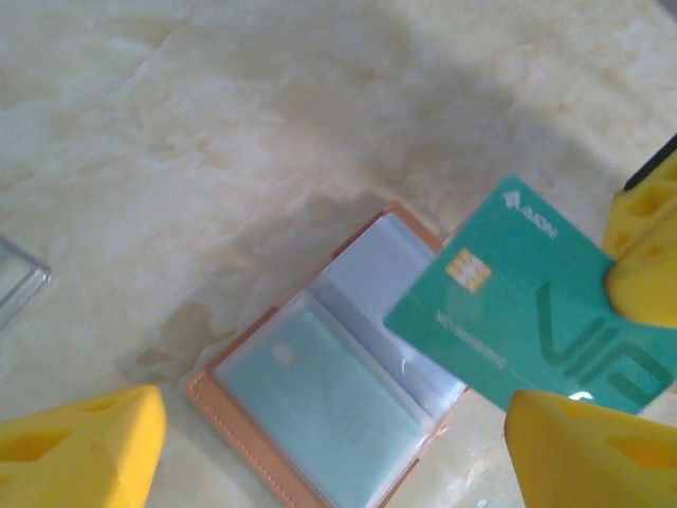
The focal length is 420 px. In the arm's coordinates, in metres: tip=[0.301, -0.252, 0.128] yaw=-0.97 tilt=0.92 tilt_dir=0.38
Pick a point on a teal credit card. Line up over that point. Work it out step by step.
Teal credit card: at (529, 307)
Spot straight below the gripper: (269, 428)
Error right in the picture ≈ 0.056 m
Error up in the picture ≈ 0.028 m
Picture right, in the arm's axes = (cos(yaw), sin(yaw)) = (cos(-0.97), sin(-0.97)) = (0.565, -0.825)
Picture up, in the arm's axes = (-sin(yaw), cos(yaw)) = (0.825, 0.565)
Move = error right × picture right + error up × picture up = 0.056 × (0.565, -0.825) + 0.028 × (0.825, 0.565) = (0.055, -0.030) m
New position = tip + move = (0.301, -0.252) + (0.055, -0.030) = (0.356, -0.282) m
Length of the move = √(0.055² + (-0.030)²) = 0.063 m
Lined up before moving (within 0.02 m)? 0.063 ≥ 0.02, so no
